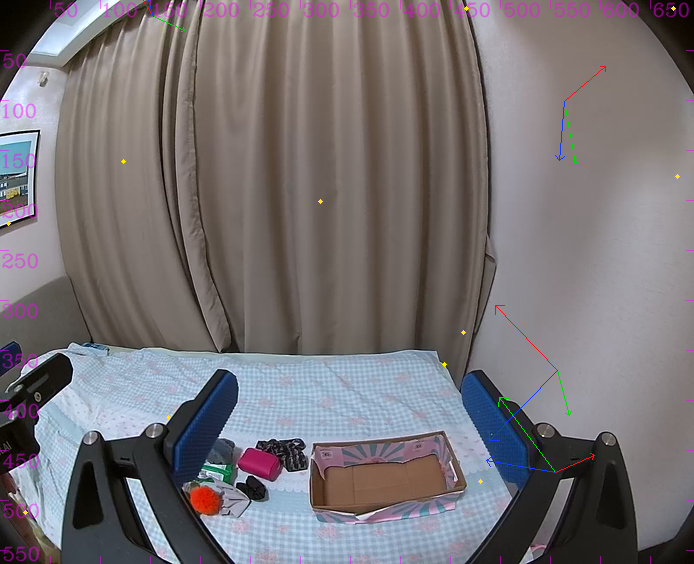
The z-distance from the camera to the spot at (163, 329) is 94.3cm.
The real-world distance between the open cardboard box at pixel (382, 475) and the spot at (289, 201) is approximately 83.7cm.
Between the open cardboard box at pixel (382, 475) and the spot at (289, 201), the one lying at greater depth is the spot at (289, 201).
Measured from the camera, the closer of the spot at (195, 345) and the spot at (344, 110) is the spot at (344, 110).
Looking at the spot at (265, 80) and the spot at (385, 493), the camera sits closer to the spot at (385, 493).
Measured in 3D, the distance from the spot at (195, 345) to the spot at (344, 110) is 104.5cm.
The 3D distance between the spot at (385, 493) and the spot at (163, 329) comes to 103.4cm.
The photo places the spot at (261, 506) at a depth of 43.2cm.
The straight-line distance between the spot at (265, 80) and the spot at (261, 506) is 115.9cm.
